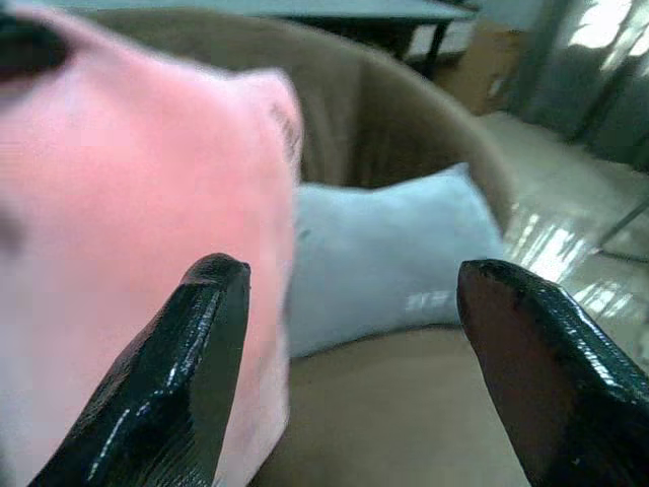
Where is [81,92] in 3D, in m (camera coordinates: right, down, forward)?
(-0.116, -0.070, 0.197)

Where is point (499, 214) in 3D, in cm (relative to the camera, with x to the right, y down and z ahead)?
(28.2, -4.1, 66.9)

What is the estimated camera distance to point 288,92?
13.19 inches

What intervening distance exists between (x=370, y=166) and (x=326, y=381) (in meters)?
0.37

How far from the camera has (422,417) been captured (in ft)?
1.58

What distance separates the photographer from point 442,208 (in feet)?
1.88

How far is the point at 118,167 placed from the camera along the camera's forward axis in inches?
8.24

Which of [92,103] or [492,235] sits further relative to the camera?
[492,235]

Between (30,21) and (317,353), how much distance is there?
431 millimetres

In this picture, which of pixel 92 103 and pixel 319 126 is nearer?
pixel 92 103

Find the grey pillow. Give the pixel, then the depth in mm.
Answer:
[385,254], 525 mm

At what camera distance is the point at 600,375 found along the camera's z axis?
60 millimetres

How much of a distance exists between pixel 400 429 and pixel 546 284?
441mm

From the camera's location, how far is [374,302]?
1.697 ft

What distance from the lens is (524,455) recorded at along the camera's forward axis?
0.08 meters

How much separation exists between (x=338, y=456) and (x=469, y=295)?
397 mm

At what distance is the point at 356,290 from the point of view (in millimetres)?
509

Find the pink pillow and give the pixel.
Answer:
[111,202]

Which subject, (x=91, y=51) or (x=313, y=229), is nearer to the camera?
(x=91, y=51)
